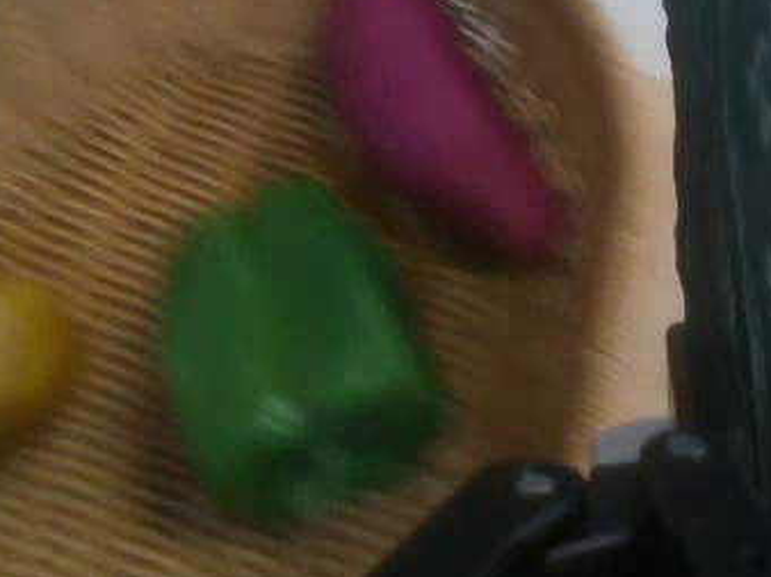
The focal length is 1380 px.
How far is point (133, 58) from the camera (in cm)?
46.4
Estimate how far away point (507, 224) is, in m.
0.410
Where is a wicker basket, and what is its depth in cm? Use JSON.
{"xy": [19, 80], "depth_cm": 45.1}
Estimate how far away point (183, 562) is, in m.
0.389
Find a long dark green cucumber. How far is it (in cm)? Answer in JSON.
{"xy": [769, 60], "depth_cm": 17.2}
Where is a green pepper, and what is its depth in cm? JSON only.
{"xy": [293, 343], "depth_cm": 36.3}
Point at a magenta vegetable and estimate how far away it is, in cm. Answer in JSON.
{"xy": [439, 112], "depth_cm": 41.5}
